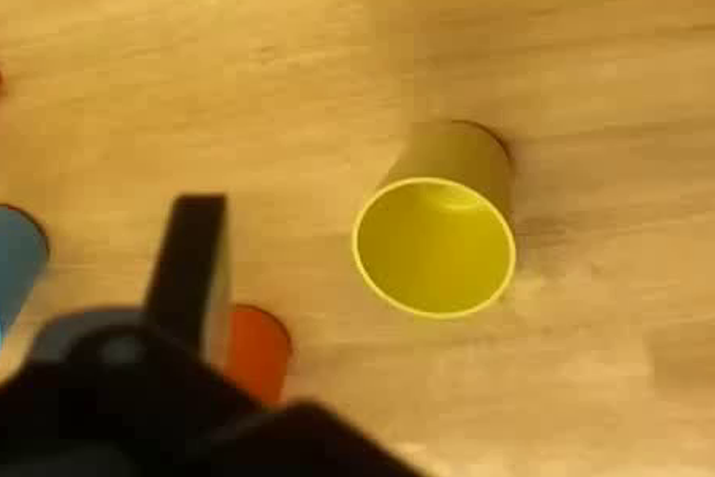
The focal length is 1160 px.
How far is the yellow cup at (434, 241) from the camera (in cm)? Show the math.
Physical size ~ 9.7 cm
Opposite edges: (434, 122), (434, 316)
Size in pixels = 316 - 122 = 194 px
Distance = focal length * physical size / size in pixels = 1160 * 9.7 / 194 = 58.0 cm
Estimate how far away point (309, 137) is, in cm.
63.4
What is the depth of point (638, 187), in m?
0.598
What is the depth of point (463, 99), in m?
0.600
